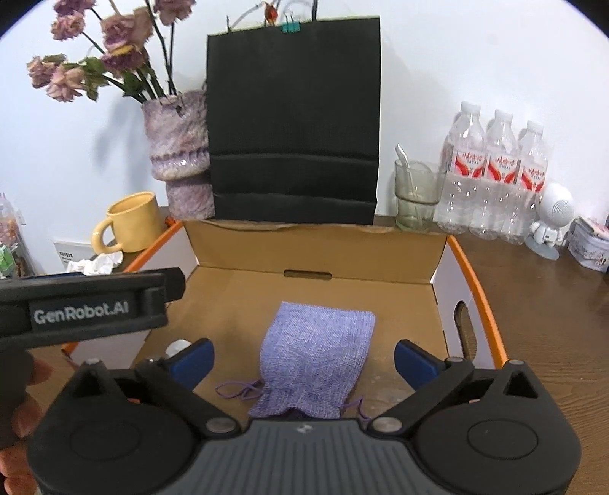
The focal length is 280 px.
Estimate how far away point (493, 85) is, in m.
0.315
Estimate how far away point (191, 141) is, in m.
0.405
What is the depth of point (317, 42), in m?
0.278
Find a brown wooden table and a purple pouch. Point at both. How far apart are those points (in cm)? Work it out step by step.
Brown wooden table: pixel (533, 305), depth: about 29.3 cm
Purple pouch: pixel (316, 358), depth: about 23.2 cm
Gap across the image: about 30.4 cm
Depth gap = 29.3 - 23.2 = 6.1 cm
Straight-line distance = sqrt(gap across the image^2 + depth gap^2) = sqrt(30.4^2 + 6.1^2) = 31.0 cm
